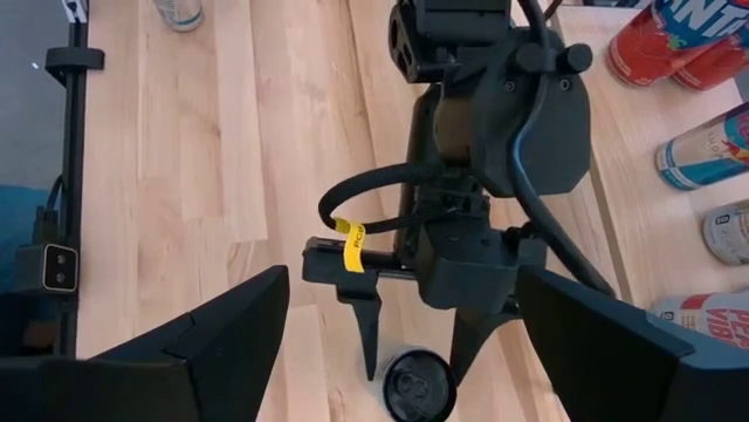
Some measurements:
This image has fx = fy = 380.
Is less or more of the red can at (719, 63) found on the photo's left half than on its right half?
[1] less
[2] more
1
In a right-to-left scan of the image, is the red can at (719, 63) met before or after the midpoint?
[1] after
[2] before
2
